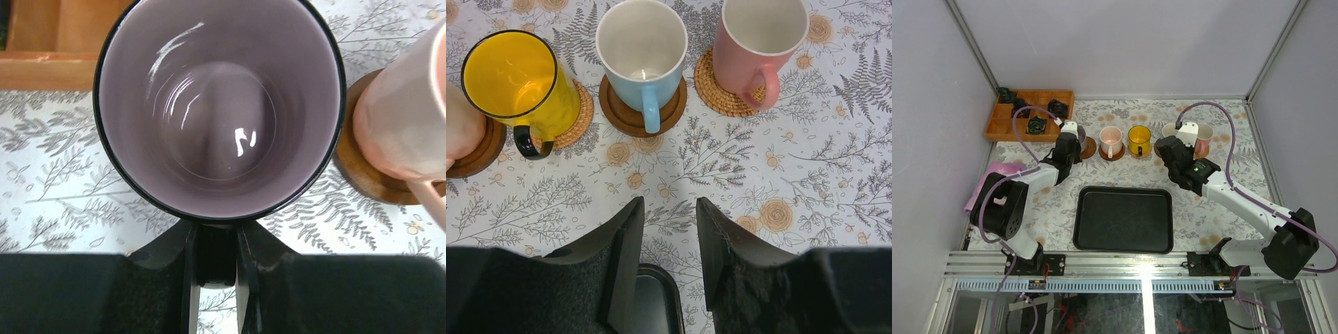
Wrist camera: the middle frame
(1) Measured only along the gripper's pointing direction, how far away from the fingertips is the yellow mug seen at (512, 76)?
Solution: Roughly 19.0 cm
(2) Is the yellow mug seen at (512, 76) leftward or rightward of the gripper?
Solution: Left
